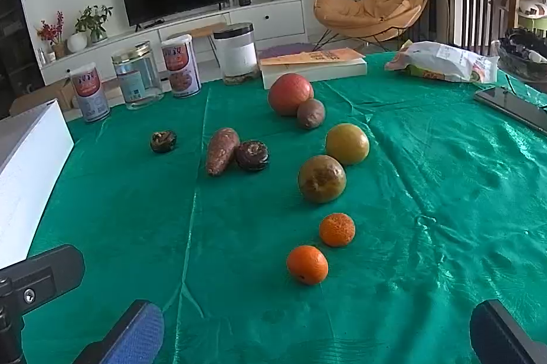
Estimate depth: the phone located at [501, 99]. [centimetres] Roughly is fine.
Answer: 53 centimetres.
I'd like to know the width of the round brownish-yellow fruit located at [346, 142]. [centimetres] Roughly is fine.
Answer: 5 centimetres.
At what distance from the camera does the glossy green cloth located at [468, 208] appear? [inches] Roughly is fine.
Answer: 14 inches.
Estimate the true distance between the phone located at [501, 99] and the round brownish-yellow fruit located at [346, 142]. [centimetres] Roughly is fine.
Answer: 32 centimetres.
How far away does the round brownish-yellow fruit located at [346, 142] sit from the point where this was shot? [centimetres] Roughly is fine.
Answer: 41 centimetres.
